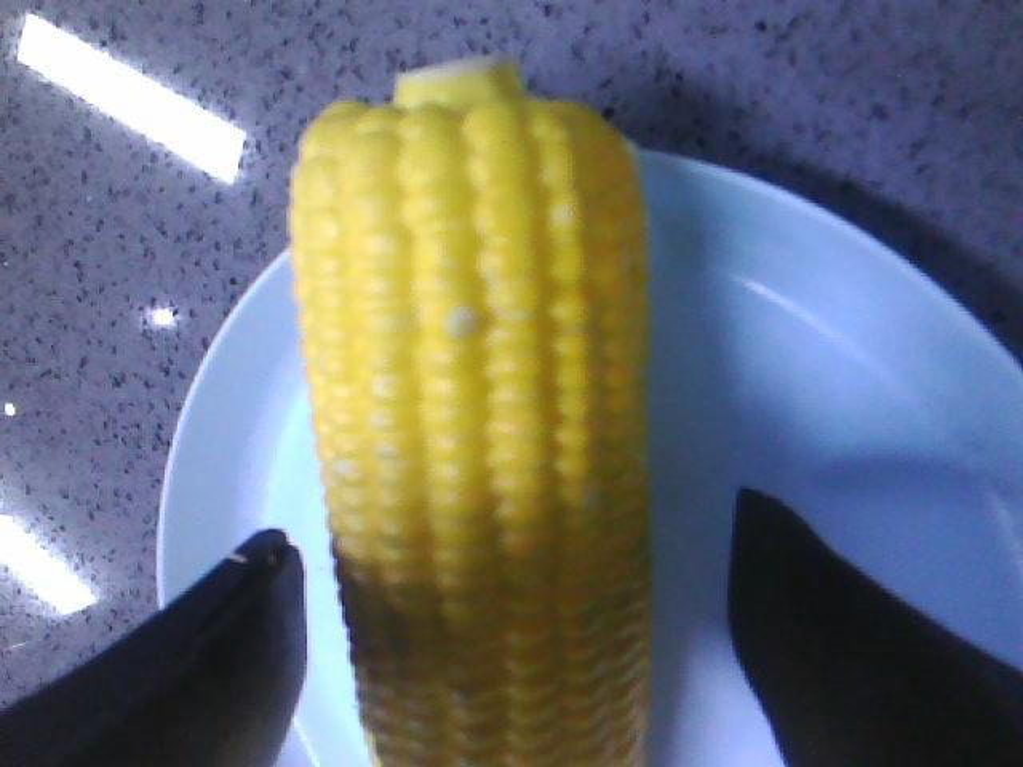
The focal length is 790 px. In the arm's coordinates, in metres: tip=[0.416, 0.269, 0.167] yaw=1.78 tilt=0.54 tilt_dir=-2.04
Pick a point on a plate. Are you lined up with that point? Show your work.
Plate: at (822, 379)
Spot straight below the gripper: (526, 580)
Gap right in the picture ≈ 0.038 m
Gap up in the picture ≈ 0.028 m
Picture right, in the arm's axes = (cos(yaw), sin(yaw)) = (cos(1.78), sin(1.78)) = (-0.208, 0.978)
Picture up, in the arm's axes = (-sin(yaw), cos(yaw)) = (-0.978, -0.208)
Move = gap right · picture right + gap up · picture up = 0.038 · (-0.208, 0.978) + 0.028 · (-0.978, -0.208) = (-0.035, 0.031) m
Target = tip + move = (0.416, 0.269) + (-0.035, 0.031) = (0.381, 0.300) m
Length of the move = √((-0.035)² + 0.031²) = 0.047 m
Lined up (within 0.02 m)? 0.047 ≥ 0.02, so no
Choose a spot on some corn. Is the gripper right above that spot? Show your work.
Corn: at (470, 227)
Spot straight below the gripper: (526, 580)
Gap right in the picture ≈ 0.003 m
Gap up in the picture ≈ 0.049 m
Picture right, in the arm's axes = (cos(yaw), sin(yaw)) = (cos(1.78), sin(1.78)) = (-0.208, 0.978)
Picture up, in the arm's axes = (-sin(yaw), cos(yaw)) = (-0.978, -0.208)
Move = gap right · picture right + gap up · picture up = 0.003 · (-0.208, 0.978) + 0.049 · (-0.978, -0.208) = (-0.049, -0.007) m
Target = tip + move = (0.416, 0.269) + (-0.049, -0.007) = (0.367, 0.262) m
Length of the move = √((-0.049)² + (-0.007)²) = 0.049 m
Lined up (within 0.02 m)? 0.049 ≥ 0.02, so no
